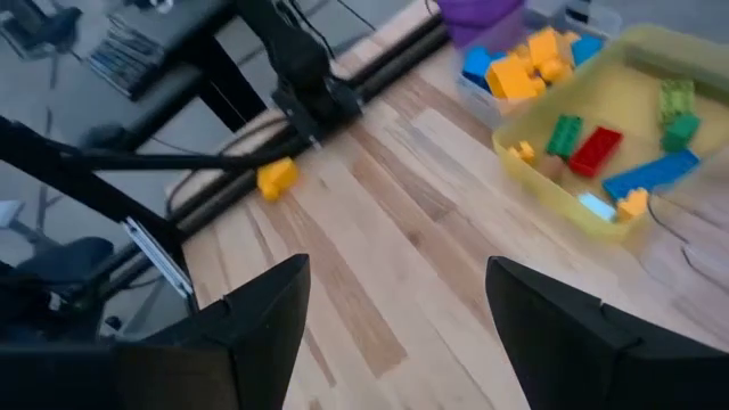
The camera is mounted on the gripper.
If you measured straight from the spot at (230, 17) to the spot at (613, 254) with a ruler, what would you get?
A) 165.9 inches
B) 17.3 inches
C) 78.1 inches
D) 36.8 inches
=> D) 36.8 inches
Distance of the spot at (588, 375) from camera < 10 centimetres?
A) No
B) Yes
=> B) Yes
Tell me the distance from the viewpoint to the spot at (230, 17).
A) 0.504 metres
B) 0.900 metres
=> B) 0.900 metres
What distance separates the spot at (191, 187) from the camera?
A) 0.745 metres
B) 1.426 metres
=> A) 0.745 metres
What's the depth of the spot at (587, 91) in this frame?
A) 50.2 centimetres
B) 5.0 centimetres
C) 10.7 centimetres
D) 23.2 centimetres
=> A) 50.2 centimetres
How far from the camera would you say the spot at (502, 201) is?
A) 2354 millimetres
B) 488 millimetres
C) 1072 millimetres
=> B) 488 millimetres
